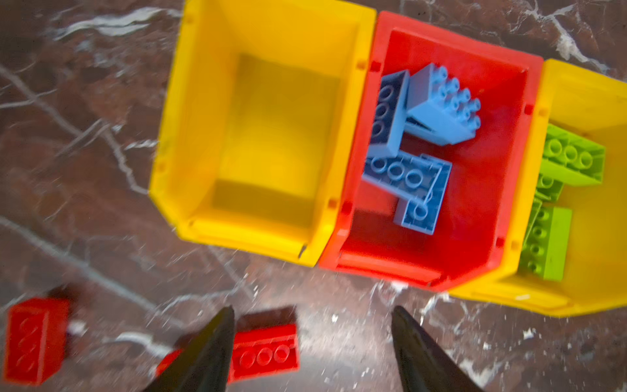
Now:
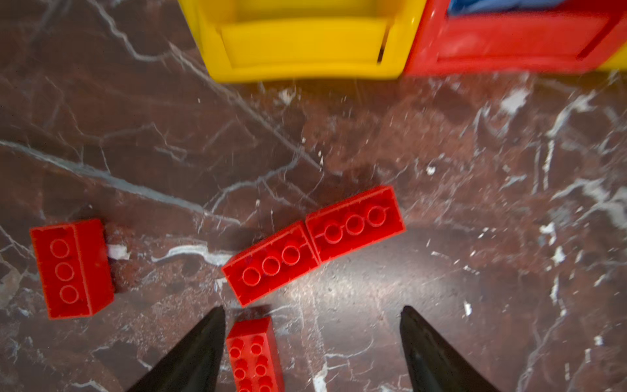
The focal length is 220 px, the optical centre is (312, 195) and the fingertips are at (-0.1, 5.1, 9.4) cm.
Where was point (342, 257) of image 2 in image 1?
[250, 379]
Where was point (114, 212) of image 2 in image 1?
[82, 295]
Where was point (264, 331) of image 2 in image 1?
out of view
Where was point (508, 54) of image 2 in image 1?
[385, 273]
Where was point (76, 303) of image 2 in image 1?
[28, 371]
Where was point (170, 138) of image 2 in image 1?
[144, 250]
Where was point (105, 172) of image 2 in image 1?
[84, 263]
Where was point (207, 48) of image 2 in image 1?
[180, 229]
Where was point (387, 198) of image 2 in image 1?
[291, 343]
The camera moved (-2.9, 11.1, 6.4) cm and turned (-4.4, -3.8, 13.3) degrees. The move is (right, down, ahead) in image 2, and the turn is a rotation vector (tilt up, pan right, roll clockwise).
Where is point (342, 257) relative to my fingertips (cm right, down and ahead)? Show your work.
In image 1: (250, 379)
Lens distortion: small, but non-square pixels can throw off triangulation
Estimated depth ≈ 18.0 cm
Right of the camera ≈ 2.5 cm
Down from the camera ≈ 4.8 cm
Offset = (right, down, depth) - fingertips = (2.5, 4.8, 18.0) - (-0.1, 5.1, 9.4) = (2.6, -0.3, 8.6) cm
If I closed now, would that point be between the fingertips? no
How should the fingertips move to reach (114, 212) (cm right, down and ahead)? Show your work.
In image 1: (82, 295)
Lens distortion: small
With the camera's turn undone = (82, 295) rotated by (4.4, 3.8, -13.3) degrees = (142, 314)
Disparity in y = 314 - 212 = 102 px
Pixels from centre = 314 - 195 = 119 px
Depth = (focal length · move down - pixels from centre · move ahead) / disparity = (220 · 11.1 - 119 · 6.4) / 102 = (2442 - 761.6) / 102 = 1680.4 / 102 = 16.5 cm
Right of the camera = (x - centre x) · depth / focal length = (114 - 312) · 16.5 / 220 = -14.8 cm
Down from the camera = (y - centre y) · depth / focal length = (212 - 195) · 16.5 / 220 = 1.3 cm
Offset = (right, down, depth) - fingertips = (-14.8, 1.3, 16.5) - (-0.1, 5.1, 9.4) = (-14.7, -3.8, 7.1) cm
If I closed now, would that point be between the fingertips? no
